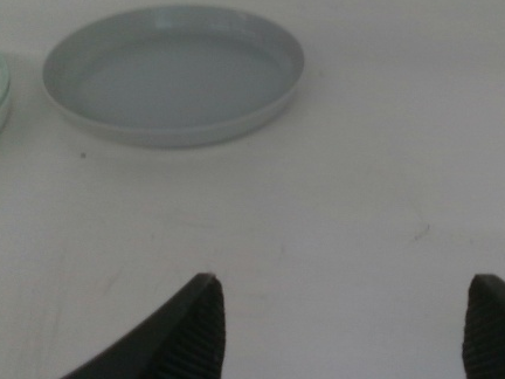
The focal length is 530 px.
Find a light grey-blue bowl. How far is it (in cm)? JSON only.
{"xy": [173, 70], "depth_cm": 41.3}
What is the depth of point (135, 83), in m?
0.396
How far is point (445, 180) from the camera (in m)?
0.339
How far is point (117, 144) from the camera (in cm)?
34.9
